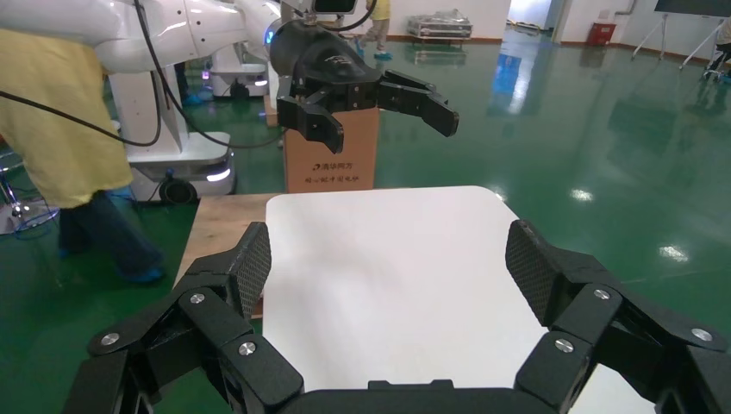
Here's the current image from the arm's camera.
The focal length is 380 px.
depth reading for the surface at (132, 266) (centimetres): 152.2
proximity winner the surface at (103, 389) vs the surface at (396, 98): surface at (103, 389)
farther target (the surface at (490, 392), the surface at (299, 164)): surface at (299, 164)
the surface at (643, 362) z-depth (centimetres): 9.3
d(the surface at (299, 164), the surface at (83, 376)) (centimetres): 155.6
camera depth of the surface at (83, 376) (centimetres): 7.5
